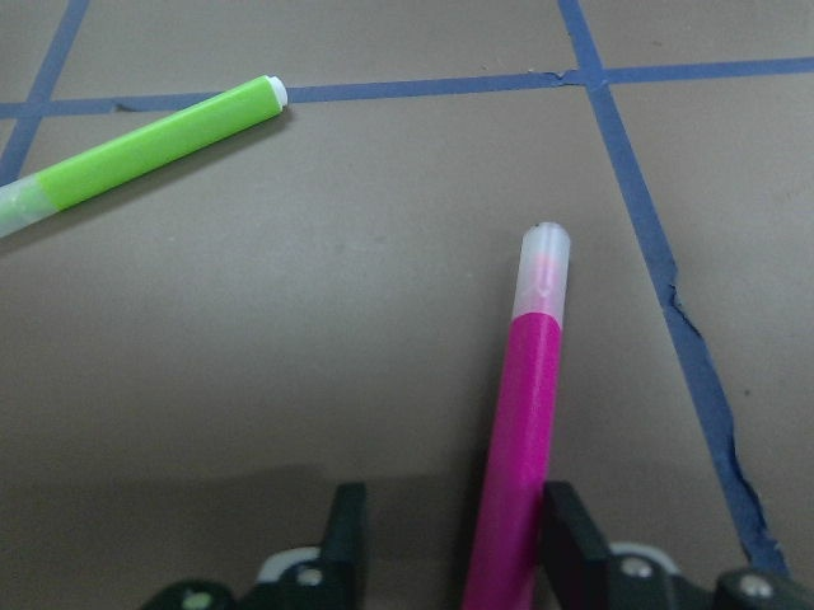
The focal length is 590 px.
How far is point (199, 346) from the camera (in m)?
0.188
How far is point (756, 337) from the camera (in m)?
0.183
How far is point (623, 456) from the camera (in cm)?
16.5
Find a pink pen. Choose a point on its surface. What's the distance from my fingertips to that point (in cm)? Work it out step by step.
Where the fingertips would meet: at (453, 517), depth ≈ 16.0 cm
Pink pen: at (504, 552), depth ≈ 14.3 cm
Ahead = object depth - fingertip depth = 14.3 - 16.0 = -1.7 cm
Right of the fingertips ≈ 1.1 cm
Down from the fingertips ≈ 0.2 cm
Total distance = √(ahead² + right² + down²) = √((-1.7)² + 1.1² + 0.2²) = 2.0 cm
